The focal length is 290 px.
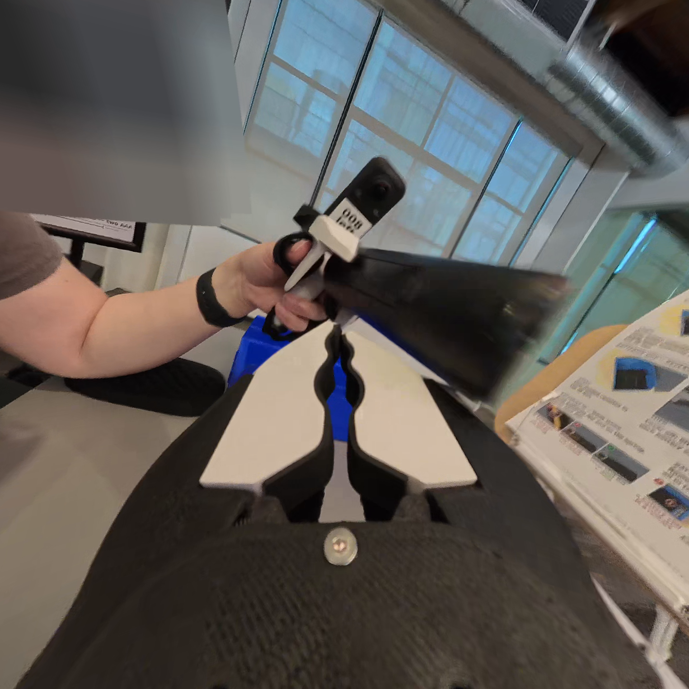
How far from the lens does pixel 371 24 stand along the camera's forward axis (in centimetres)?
230.9

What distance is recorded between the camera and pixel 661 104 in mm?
2531

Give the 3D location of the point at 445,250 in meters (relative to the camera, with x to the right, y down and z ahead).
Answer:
(1.083, -1.013, 3.109)

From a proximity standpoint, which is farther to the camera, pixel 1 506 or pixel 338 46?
pixel 338 46

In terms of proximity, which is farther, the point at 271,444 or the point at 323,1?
the point at 323,1

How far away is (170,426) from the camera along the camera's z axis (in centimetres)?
36.3

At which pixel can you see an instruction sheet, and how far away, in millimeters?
[611, 406], 351 millimeters

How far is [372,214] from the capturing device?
0.959ft

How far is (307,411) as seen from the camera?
83 mm

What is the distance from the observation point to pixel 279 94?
2.376m

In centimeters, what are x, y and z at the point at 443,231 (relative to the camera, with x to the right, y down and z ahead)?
(104.0, -118.7, 303.0)

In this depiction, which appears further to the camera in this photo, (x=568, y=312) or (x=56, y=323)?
(x=568, y=312)

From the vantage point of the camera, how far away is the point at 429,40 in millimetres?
2355

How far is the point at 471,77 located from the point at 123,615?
3.583m

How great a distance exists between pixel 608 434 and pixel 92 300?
60.8cm

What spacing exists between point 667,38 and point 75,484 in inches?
163.93

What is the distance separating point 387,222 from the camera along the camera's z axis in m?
2.902

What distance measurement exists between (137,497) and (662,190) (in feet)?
12.583
